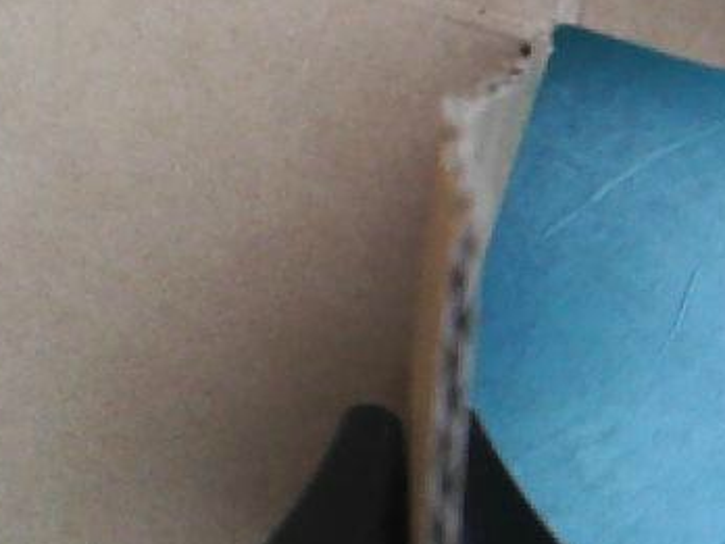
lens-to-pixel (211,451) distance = 8 inches
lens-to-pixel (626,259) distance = 8 inches
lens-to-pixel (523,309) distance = 8 inches
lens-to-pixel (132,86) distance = 8 inches
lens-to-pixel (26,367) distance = 8 inches
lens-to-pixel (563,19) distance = 7 inches
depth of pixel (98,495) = 8 inches
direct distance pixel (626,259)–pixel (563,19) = 2 inches
